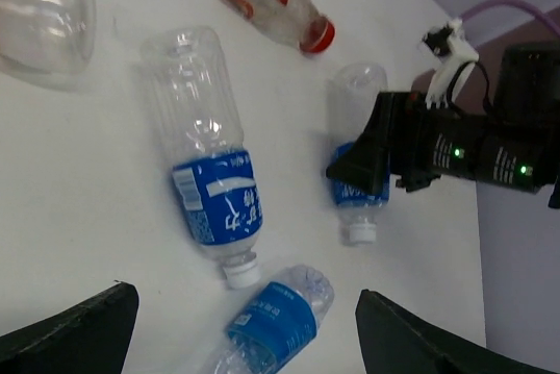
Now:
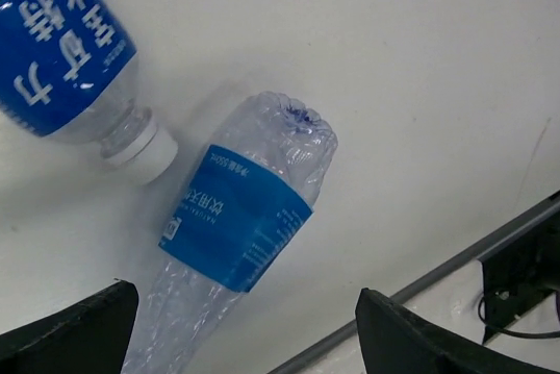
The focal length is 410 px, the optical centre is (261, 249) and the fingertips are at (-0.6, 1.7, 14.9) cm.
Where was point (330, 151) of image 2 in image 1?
[329, 304]
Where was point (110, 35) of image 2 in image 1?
[261, 213]
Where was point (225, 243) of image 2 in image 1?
[279, 331]
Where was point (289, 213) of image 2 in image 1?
[309, 328]
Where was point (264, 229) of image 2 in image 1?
[298, 331]
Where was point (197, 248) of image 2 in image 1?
[261, 331]
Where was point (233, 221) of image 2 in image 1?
[285, 320]
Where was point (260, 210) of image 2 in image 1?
[298, 320]
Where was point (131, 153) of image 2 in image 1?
[238, 270]
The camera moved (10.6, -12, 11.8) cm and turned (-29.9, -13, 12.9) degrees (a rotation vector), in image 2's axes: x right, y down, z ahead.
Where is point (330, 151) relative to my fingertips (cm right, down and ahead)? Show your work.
Same point in image 1: (329, 304)
Lens distortion: small
Corrected for the turn = (329, 304) rotated by (29.9, 13, -12.9) degrees = (428, 46)
Disparity in y = 46 - 151 = -105 px
Pixels from centre = 46 - 249 = -203 px
Depth = (focal length × move down - pixels from centre × move ahead) / disparity = (410 × (-12) - (-203) × 11.8) / (-105) = (-4920 - (-2395.4)) / (-105) = -2524.6 / (-105) = 24.0 cm
Right of the camera = (x - centre x) × depth / focal length = (330 - 261) × 24.0 / 410 = 4.0 cm
Down from the camera = (y - centre y) × depth / focal length = (151 - 249) × 24.0 / 410 = -5.7 cm
Offset = (right, down, depth) - fingertips = (4.0, -5.7, 24.0) - (-0.6, 1.7, 14.9) = (4.6, -7.4, 9.1) cm
Between the fingers? no
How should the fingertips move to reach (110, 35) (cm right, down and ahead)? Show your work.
Same point in image 1: (261, 213)
Lens distortion: small
Corrected for the turn = (261, 213) rotated by (29.9, 13, -12.9) degrees = (329, -52)
Disparity in x = 329 - 110 = 219 px
Pixels from centre = 329 - 261 = 68 px
Depth = (focal length × move right - pixels from centre × move ahead) / disparity = (410 × 10.6 - 68 × 11.8) / 219 = (4346 - 802.4) / 219 = 3543.6 / 219 = 16.2 cm
Right of the camera = (x - centre x) × depth / focal length = (110 - 261) × 16.2 / 410 = -6.0 cm
Down from the camera = (y - centre y) × depth / focal length = (35 - 249) × 16.2 / 410 = -8.5 cm
Offset = (right, down, depth) - fingertips = (-6.0, -8.5, 16.2) - (-0.6, 1.7, 14.9) = (-5.4, -10.2, 1.3) cm
Between the fingers? no
